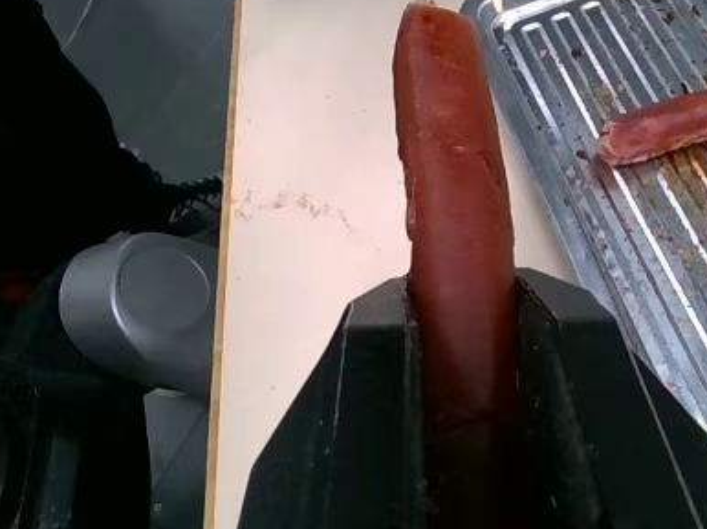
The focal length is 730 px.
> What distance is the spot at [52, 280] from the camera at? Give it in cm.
44.9 cm.
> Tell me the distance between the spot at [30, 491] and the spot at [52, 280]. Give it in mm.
Around 145 mm.
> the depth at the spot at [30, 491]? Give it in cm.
Roughly 34.2 cm.
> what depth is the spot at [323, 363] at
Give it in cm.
I'd say 7.2 cm.
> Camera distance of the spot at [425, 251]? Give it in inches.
3.5 in, roughly.
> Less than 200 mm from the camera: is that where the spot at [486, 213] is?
Yes.
